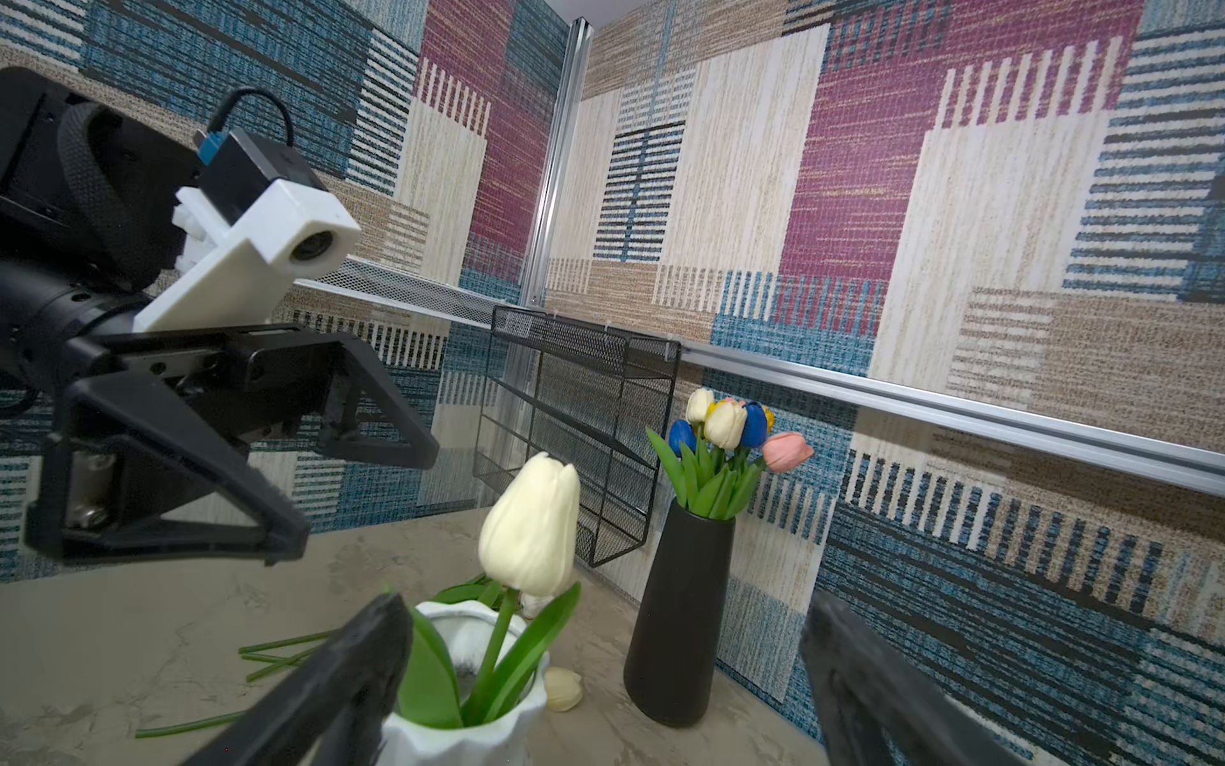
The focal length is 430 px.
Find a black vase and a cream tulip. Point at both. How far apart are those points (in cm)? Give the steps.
Black vase: at (670, 660), depth ≈ 46.0 cm
Cream tulip: at (704, 397), depth ≈ 50.1 cm
Gap across the image ≈ 26.5 cm
Depth gap = 50.1 - 46.0 = 4.1 cm
Total distance = √(gap across the image² + depth gap²) = √(26.5² + 4.1²) = 26.8 cm
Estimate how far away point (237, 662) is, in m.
0.417
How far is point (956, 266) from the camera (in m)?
0.465
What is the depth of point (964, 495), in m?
0.457
